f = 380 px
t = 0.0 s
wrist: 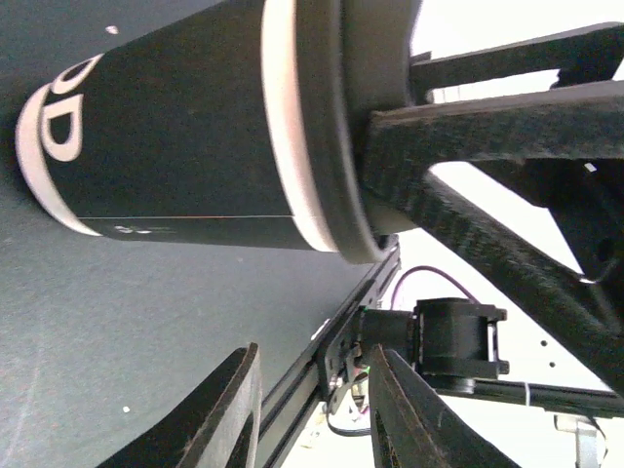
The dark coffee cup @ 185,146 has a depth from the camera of 92 millimeters.
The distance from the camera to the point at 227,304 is 230 millimeters.
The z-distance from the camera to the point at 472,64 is 127 millimeters.
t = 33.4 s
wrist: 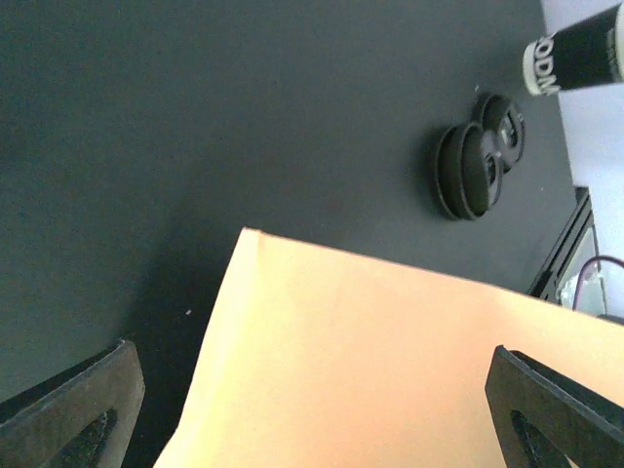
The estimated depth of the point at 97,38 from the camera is 168 millimeters.
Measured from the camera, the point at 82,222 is 167 millimeters away.
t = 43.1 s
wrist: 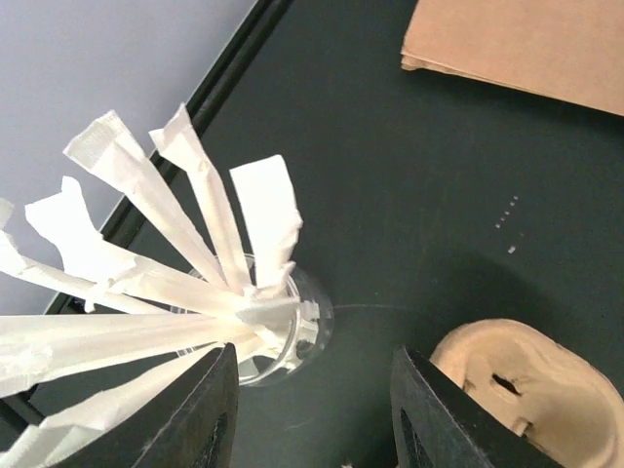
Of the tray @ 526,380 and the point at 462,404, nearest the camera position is the point at 462,404.
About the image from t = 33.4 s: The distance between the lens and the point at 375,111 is 288 millimeters.
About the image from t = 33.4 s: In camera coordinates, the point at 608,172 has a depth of 595 millimeters.
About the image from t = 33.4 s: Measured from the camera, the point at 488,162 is 332 millimeters away.
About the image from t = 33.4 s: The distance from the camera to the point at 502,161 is 381 millimeters.
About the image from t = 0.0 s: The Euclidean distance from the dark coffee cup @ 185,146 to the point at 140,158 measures 16 millimeters.
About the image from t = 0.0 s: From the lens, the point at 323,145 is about 79 millimeters away.
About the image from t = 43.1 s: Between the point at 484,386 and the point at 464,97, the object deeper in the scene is the point at 464,97.
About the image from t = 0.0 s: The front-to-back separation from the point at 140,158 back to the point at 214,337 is 119 millimeters.
